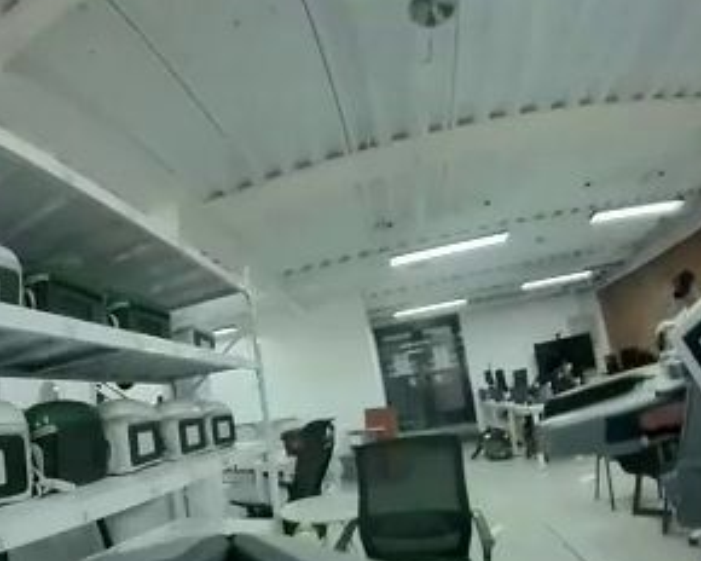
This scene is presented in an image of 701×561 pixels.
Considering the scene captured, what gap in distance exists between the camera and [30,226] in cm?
87.0

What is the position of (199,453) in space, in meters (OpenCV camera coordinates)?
(-0.598, 0.714, 1.304)

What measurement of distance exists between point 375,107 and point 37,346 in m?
2.286

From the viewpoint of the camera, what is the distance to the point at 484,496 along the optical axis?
327.9cm

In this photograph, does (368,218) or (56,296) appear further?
(368,218)

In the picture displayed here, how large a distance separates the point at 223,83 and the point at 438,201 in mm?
2369

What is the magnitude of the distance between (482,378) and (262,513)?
4.503 m

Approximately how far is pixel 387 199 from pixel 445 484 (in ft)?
8.264

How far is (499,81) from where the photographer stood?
2.338 meters

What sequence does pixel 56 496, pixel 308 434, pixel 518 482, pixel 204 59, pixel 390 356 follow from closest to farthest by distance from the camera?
pixel 56 496
pixel 204 59
pixel 308 434
pixel 518 482
pixel 390 356

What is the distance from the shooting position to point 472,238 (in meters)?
3.715

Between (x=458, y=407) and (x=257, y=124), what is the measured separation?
481.6 cm

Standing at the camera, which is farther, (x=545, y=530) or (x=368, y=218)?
(x=368, y=218)

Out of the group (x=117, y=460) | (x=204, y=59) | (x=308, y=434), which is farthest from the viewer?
(x=308, y=434)

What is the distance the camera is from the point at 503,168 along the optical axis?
331.2 cm

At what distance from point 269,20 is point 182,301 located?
1.483 m

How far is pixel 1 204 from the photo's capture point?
73.3cm

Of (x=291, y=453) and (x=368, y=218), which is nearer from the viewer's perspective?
(x=291, y=453)

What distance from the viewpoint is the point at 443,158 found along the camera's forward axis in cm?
273.9

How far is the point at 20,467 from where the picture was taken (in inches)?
19.92

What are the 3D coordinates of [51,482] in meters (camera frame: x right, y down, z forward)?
(-0.680, 0.465, 0.573)

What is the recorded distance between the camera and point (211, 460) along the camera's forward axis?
1100 millimetres

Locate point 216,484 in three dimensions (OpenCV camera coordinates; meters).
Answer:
(-0.728, 1.188, 1.803)
